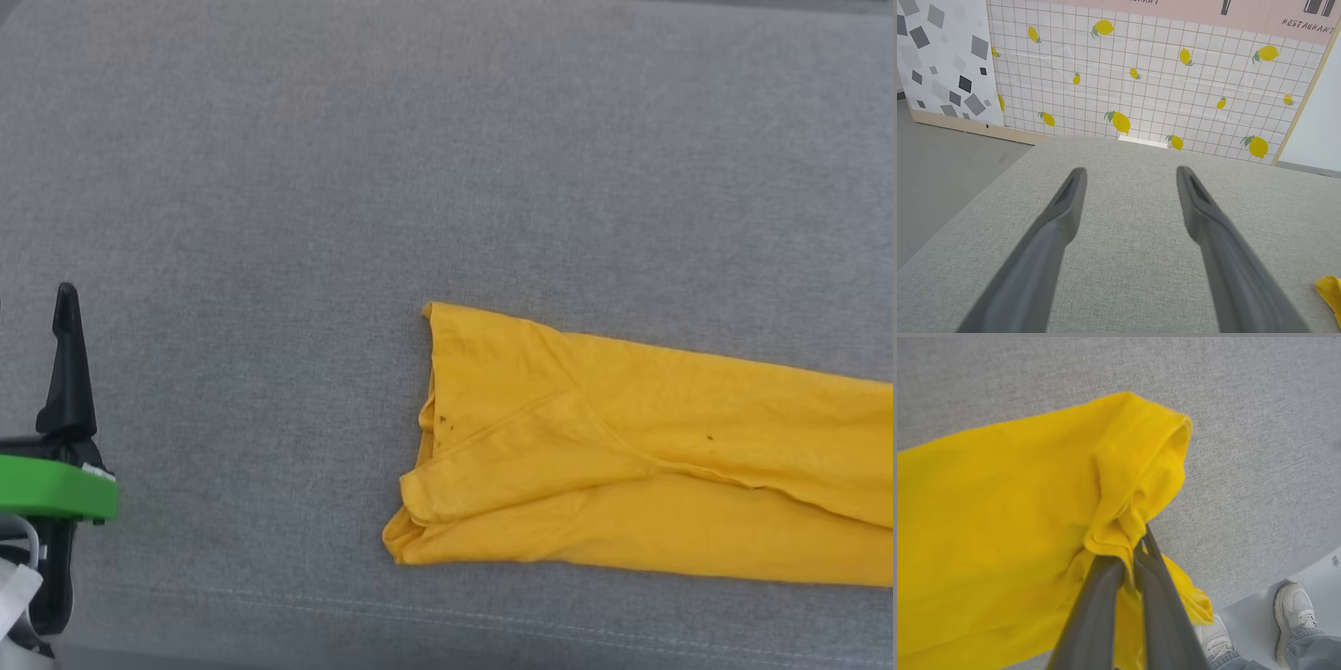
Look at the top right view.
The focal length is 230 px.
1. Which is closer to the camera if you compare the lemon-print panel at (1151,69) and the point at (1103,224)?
Looks like the point at (1103,224).
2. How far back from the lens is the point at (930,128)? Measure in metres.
I'd say 1.182 metres.
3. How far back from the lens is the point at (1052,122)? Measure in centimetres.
Looks like 101.7 centimetres.
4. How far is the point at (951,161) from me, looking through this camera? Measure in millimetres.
955 millimetres.
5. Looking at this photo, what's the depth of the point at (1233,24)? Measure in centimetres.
Approximately 71.7 centimetres.
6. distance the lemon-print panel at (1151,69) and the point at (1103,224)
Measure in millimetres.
That's roughly 726 millimetres.
